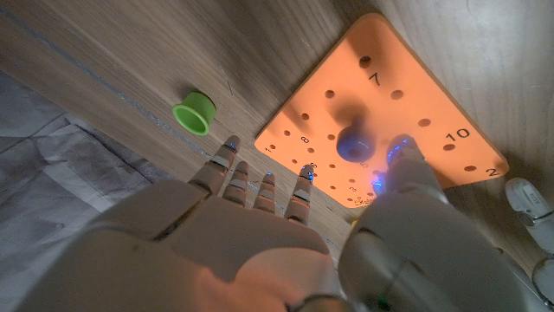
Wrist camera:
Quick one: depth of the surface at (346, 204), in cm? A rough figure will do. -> 35
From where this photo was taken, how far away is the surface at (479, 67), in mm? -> 139
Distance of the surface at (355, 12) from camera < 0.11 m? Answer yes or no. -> no
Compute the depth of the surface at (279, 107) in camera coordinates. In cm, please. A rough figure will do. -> 23
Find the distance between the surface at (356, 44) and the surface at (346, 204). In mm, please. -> 257
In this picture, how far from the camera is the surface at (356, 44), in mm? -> 147
